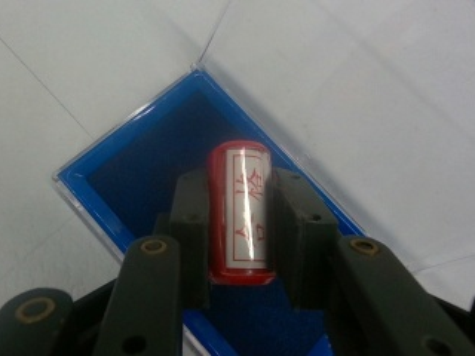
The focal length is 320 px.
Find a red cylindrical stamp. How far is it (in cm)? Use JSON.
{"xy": [239, 166], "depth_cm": 9.4}
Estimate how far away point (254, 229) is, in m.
0.09
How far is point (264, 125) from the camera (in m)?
0.17
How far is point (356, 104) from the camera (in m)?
0.18
